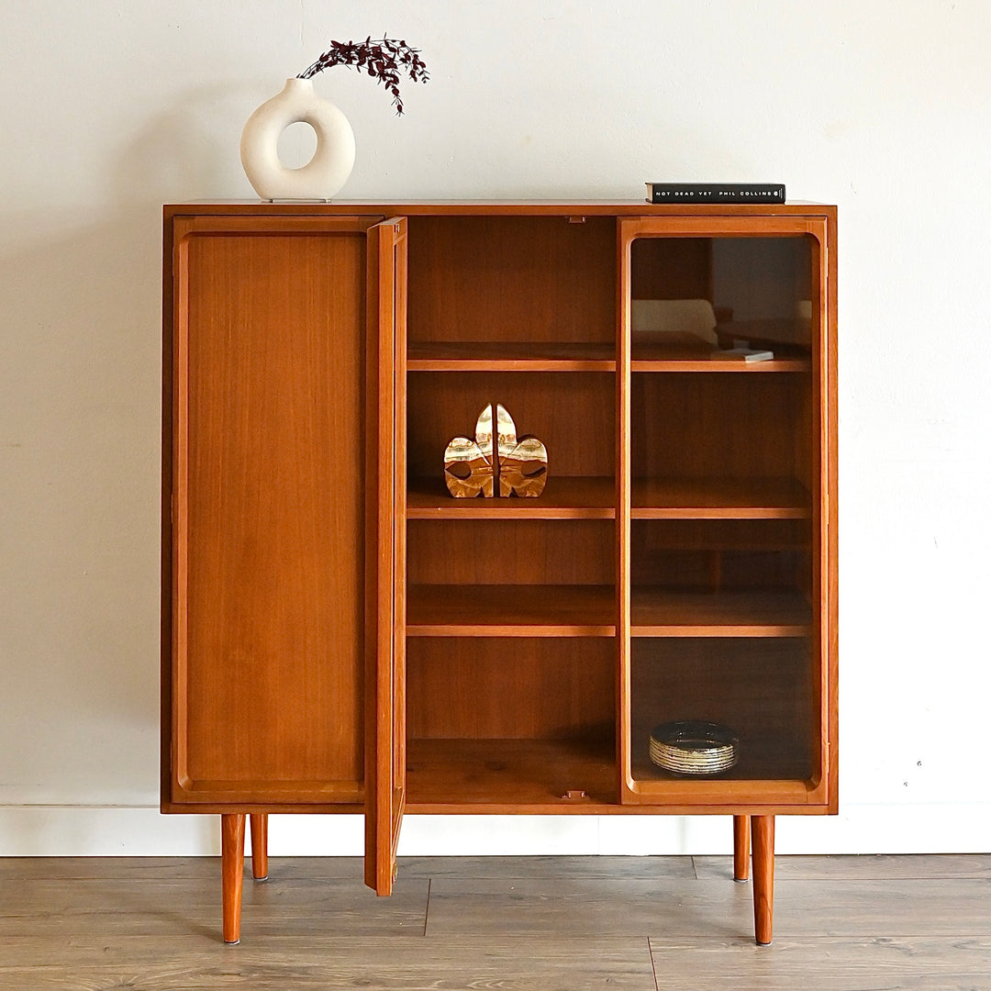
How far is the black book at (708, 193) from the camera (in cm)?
196.2
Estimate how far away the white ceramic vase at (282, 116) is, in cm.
206.1
